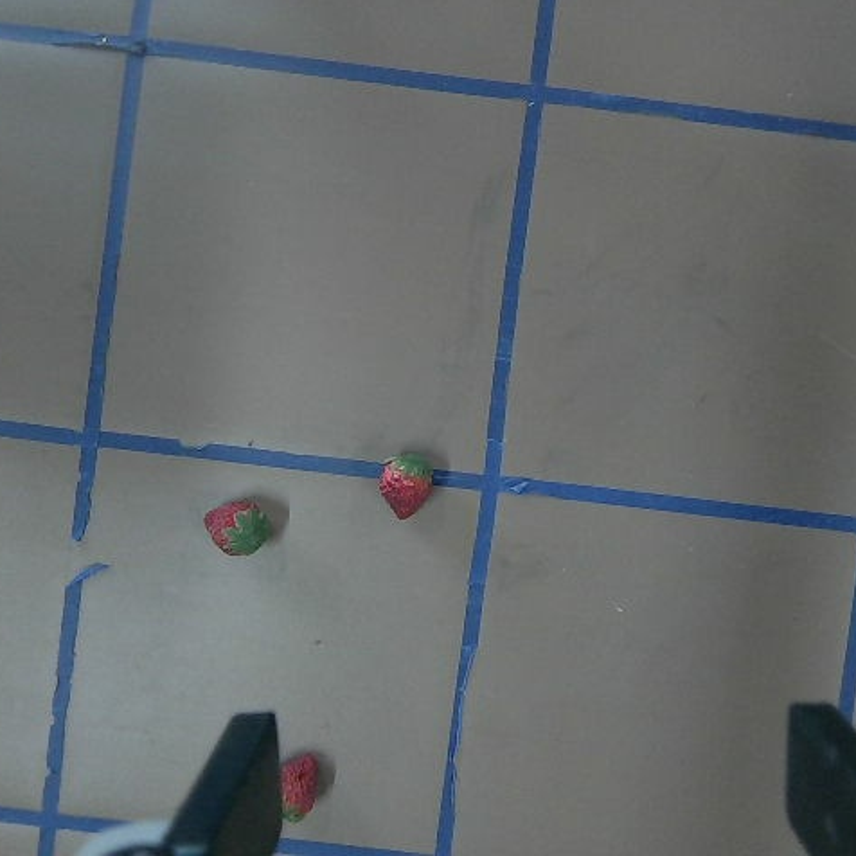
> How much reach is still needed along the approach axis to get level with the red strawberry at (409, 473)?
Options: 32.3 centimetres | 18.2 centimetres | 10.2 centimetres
32.3 centimetres
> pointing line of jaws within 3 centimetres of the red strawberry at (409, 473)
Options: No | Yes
No
